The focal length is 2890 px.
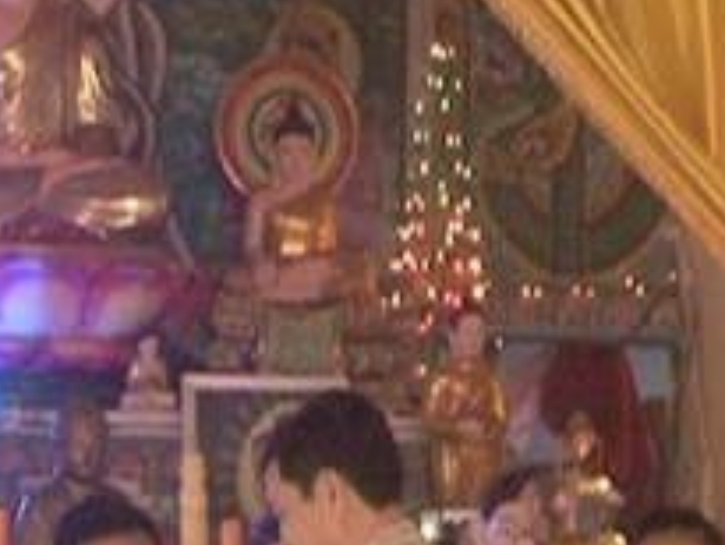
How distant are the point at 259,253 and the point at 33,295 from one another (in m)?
0.79

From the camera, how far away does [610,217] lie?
8.55 metres

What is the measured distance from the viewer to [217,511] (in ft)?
21.6

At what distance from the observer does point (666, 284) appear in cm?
850

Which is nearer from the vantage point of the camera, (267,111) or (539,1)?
(539,1)

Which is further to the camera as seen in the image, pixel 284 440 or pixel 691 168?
pixel 691 168

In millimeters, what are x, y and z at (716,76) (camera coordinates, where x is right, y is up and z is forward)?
(614, 341, 5082)

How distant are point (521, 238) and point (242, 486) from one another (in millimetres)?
2081

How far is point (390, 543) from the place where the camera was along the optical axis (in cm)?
413

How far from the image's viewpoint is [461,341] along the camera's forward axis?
6675 mm

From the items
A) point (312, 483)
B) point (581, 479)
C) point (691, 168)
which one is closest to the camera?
point (312, 483)

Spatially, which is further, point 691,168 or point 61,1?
point 61,1

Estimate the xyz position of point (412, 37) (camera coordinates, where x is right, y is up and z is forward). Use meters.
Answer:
(0.15, 0.71, 8.76)

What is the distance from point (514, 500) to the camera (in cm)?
599

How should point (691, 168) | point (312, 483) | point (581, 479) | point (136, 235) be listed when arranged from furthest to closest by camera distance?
1. point (136, 235)
2. point (581, 479)
3. point (691, 168)
4. point (312, 483)

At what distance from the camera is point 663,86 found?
509 cm

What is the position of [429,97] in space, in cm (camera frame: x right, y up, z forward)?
(20, 52, 857)

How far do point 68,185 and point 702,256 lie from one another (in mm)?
1991

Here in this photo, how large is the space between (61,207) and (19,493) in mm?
1023

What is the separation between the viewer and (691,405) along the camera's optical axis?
27.4 ft

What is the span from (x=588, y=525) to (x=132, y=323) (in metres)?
1.68

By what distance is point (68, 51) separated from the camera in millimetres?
7888

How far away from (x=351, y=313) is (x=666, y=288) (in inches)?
60.9
